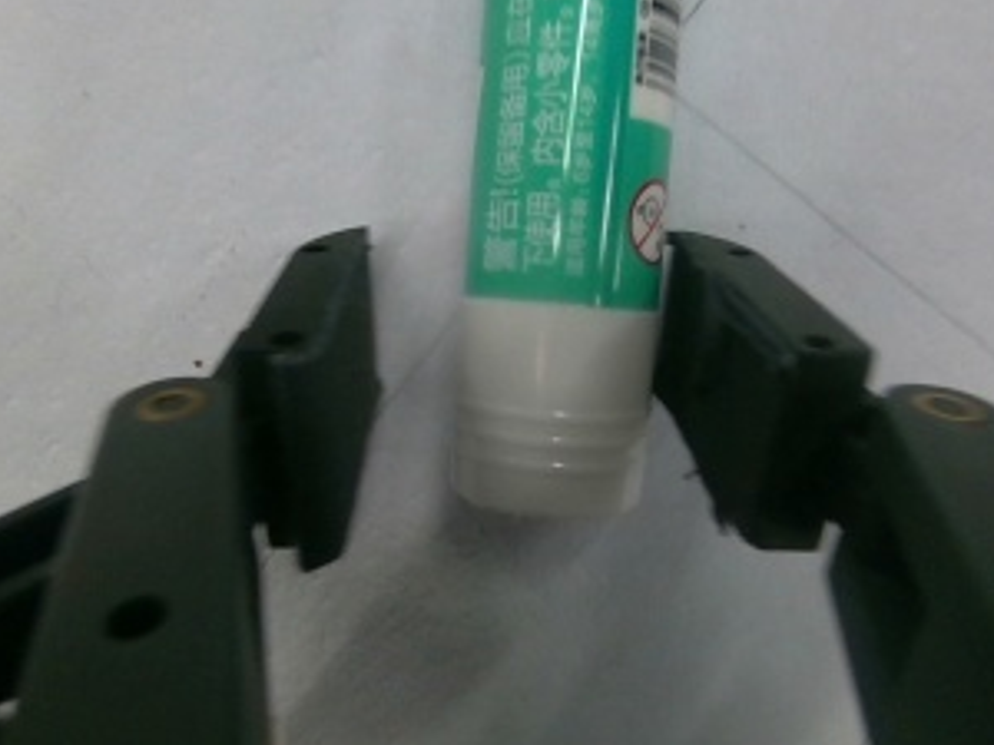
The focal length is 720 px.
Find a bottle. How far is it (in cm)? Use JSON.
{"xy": [561, 306], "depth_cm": 8.3}
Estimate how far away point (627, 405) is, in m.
0.086
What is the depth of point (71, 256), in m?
0.106
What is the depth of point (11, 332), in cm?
10.7
